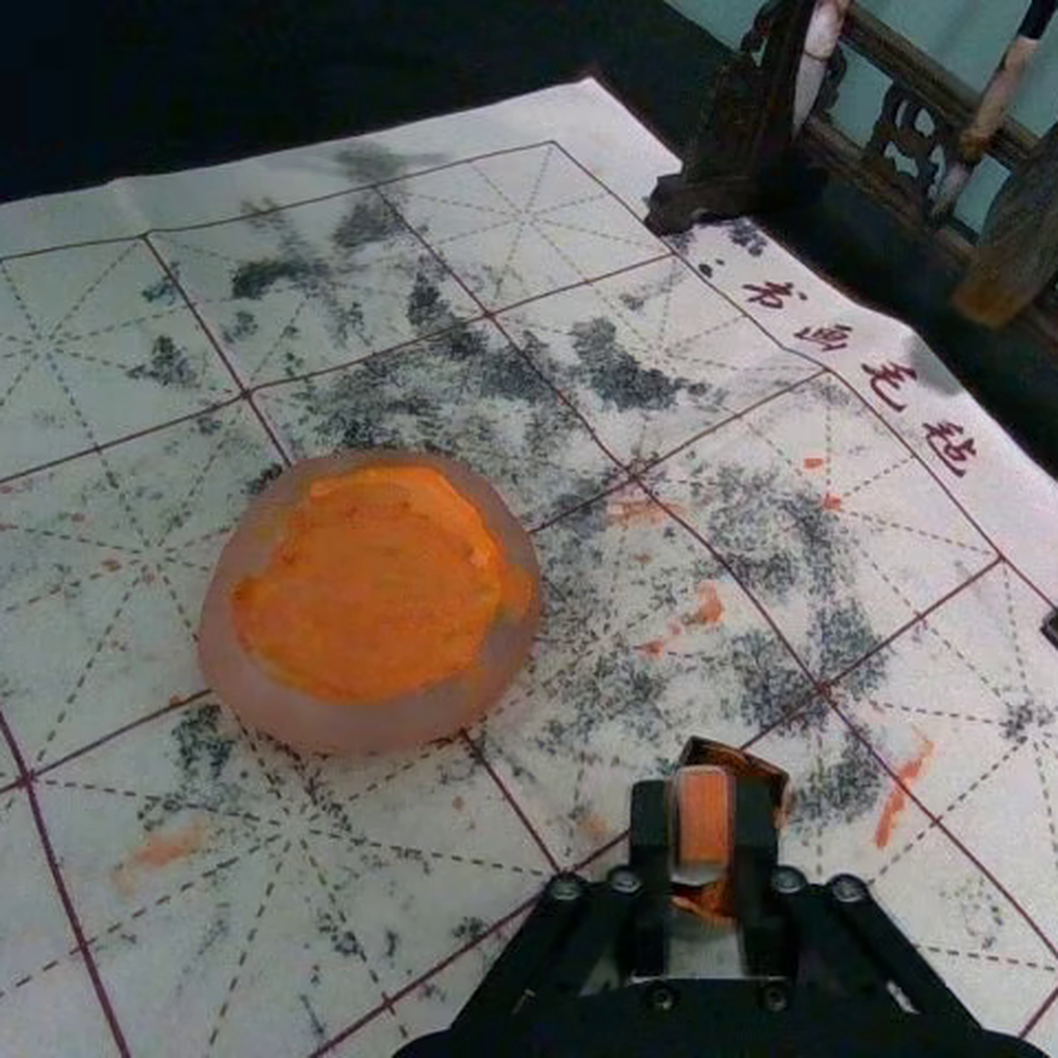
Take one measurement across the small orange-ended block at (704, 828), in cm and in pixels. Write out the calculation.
Physical span ≈ 1.7 cm
Edges: (704, 768), (704, 869)
Span in the image = 869 − 768 = 101 px
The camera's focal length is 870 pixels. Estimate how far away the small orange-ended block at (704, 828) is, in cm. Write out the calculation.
Depth = focal length × physical span ÷ span in the image = 870 × 1.7 ÷ 101 = 14.6 cm
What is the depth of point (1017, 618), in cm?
30.5
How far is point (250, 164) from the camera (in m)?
0.38
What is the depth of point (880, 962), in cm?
12.0
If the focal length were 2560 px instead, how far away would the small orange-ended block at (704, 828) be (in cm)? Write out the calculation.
Depth = focal length × physical span ÷ span in the image = 2560 × 1.7 ÷ 101 = 43.1 cm
